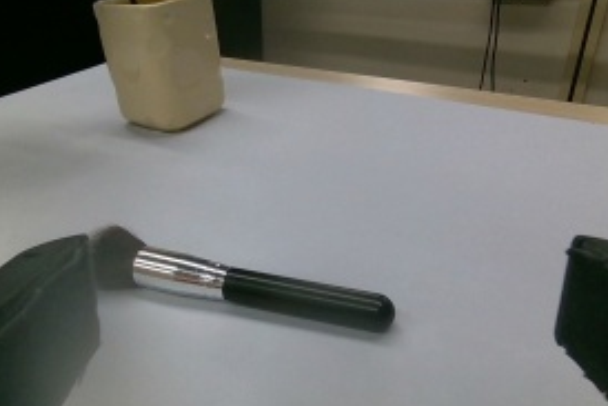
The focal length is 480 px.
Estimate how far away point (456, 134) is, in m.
0.39
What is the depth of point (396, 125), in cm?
40.9
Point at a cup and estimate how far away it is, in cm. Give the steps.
Pixel: (158, 29)
Opposite edges: (110, 70), (217, 49)
Apparent size = sqrt((217 - 110)**2 + (70 - 49)**2) = 109 px
Physical size ~ 9.5 cm
Depth = focal length * physical size / apparent size = 480 * 9.5 / 109 = 41.8 cm
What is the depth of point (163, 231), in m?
0.30
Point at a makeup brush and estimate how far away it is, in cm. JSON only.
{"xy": [132, 265], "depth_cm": 24.7}
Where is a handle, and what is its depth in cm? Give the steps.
Pixel: (358, 309)
Opposite edges: (225, 284), (393, 316)
Apparent size = sqrt((393 - 225)**2 + (316 - 284)**2) = 171 px
Physical size ~ 7.9 cm
Depth = focal length * physical size / apparent size = 480 * 7.9 / 171 = 22.2 cm
